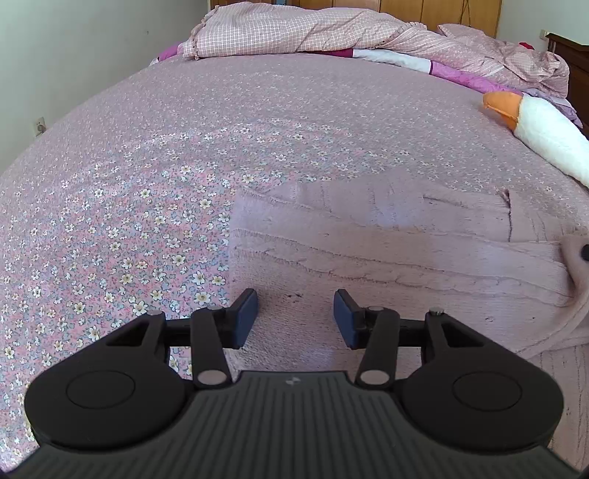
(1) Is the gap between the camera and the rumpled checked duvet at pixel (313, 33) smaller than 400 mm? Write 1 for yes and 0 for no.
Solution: 0
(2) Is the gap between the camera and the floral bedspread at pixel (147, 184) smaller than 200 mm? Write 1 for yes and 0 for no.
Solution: 0
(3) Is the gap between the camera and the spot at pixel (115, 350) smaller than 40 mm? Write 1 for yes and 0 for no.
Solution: 0
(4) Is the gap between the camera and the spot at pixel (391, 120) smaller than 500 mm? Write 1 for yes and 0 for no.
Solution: 1
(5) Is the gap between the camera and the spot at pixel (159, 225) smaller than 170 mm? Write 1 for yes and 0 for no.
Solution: 0
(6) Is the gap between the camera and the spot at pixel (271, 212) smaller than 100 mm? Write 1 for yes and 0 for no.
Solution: 0
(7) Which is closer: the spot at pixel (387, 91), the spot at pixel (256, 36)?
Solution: spot at pixel (387, 91)
